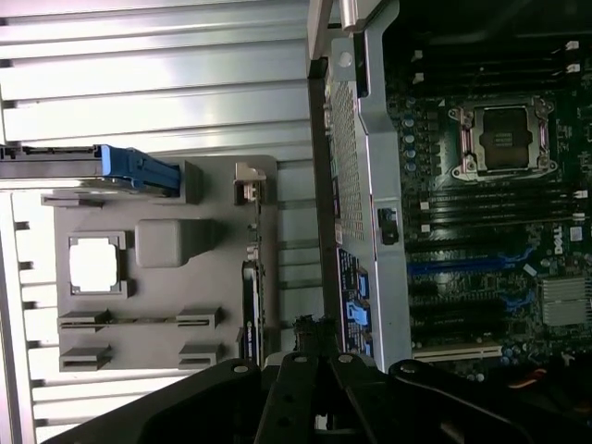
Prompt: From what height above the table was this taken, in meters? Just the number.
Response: 0.359

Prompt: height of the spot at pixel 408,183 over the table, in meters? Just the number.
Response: 0.016

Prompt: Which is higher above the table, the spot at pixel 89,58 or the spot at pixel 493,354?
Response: spot at pixel 493,354

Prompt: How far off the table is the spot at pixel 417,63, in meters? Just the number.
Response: 0.027

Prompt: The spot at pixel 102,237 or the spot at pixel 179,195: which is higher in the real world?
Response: spot at pixel 179,195

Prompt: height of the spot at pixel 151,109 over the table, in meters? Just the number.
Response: 0.000

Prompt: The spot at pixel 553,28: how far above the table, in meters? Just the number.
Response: 0.031

